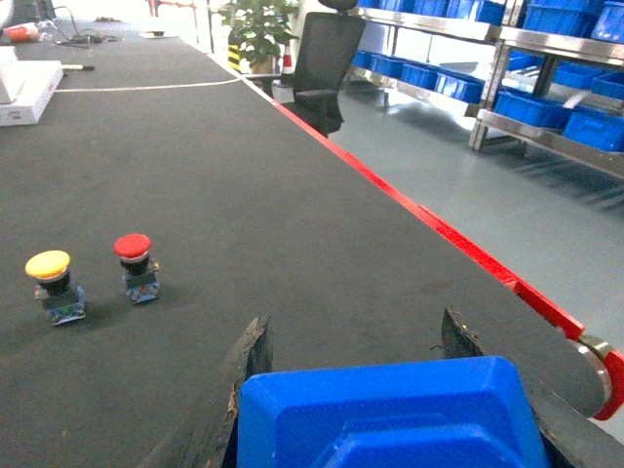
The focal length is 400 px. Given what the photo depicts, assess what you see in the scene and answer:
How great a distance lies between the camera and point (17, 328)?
42.3 cm

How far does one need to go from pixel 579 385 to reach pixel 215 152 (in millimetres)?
767

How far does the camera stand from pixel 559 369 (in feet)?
1.412

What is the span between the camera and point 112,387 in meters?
0.373

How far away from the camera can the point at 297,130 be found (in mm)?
1016

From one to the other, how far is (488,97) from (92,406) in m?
3.241

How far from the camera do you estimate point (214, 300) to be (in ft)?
1.567

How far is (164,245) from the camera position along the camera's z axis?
0.569m

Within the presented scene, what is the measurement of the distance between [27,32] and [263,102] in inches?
54.40

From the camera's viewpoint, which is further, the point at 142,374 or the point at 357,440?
the point at 142,374

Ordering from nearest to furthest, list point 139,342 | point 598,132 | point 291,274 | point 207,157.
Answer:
point 139,342
point 291,274
point 207,157
point 598,132

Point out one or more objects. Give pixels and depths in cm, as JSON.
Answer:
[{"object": "yellow-capped push-button", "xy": [52, 283], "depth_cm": 40.1}, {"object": "black conveyor belt", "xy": [292, 224], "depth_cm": 63.9}]

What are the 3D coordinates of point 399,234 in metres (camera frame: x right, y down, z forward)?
(0.126, -0.016, 0.635)

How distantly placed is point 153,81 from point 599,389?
144.2 centimetres

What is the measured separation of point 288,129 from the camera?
1020 mm

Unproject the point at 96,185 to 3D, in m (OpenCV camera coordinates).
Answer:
(-0.409, -0.107, 0.714)

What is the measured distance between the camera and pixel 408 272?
55.1cm

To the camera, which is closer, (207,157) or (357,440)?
(357,440)
